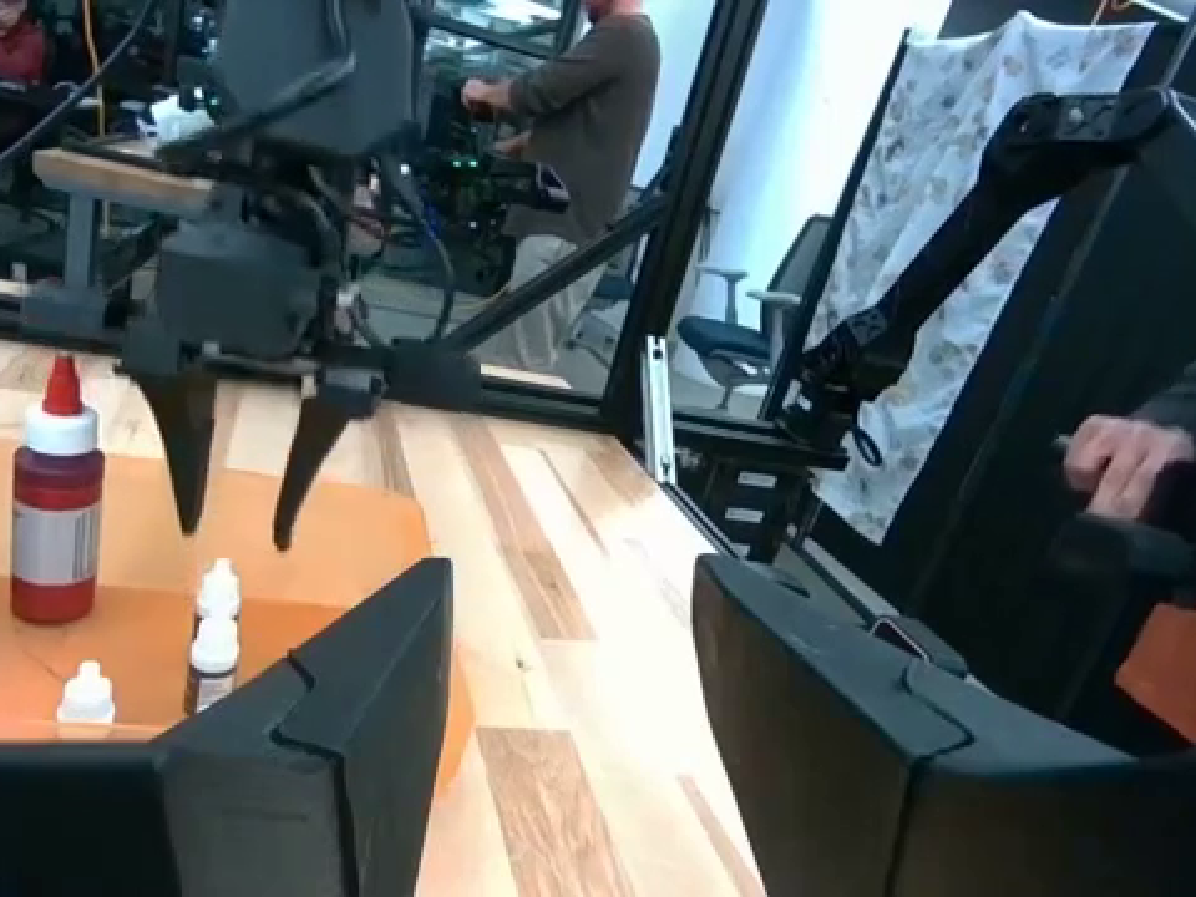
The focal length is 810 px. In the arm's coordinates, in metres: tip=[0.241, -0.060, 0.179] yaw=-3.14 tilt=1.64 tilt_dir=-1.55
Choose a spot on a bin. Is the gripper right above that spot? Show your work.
Bin: at (397, 539)
Spot straight below the gripper: below the picture
Gap right in the picture ≈ -0.041 m
Gap up in the picture ≈ 0.283 m
Picture right, in the arm's axes = (cos(yaw), sin(yaw)) = (cos(-3.14), sin(-3.14)) = (-1.000, -0.002)
Picture up, in the arm's axes = (-sin(yaw), cos(yaw)) = (0.002, -1.000)
Move = gap right × picture right + gap up × picture up = -0.041 × (-1.000, -0.002) + 0.283 × (0.002, -1.000) = (0.042, -0.283) m
Target = tip + move = (0.241, -0.060) + (0.042, -0.283) = (0.283, -0.343) m
Length of the move = √(0.042² + (-0.283)²) = 0.286 m
Lined up (within 0.02 m)? 0.286 ≥ 0.02, so no
